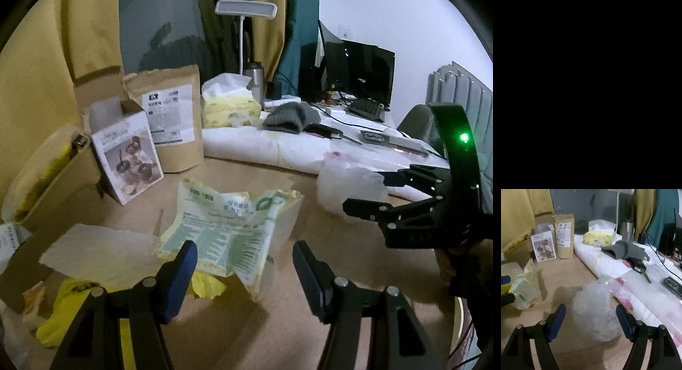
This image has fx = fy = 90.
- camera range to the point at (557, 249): 0.33 metres
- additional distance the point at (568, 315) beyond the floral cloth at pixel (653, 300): 0.03 metres
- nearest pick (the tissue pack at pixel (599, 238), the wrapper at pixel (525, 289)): the wrapper
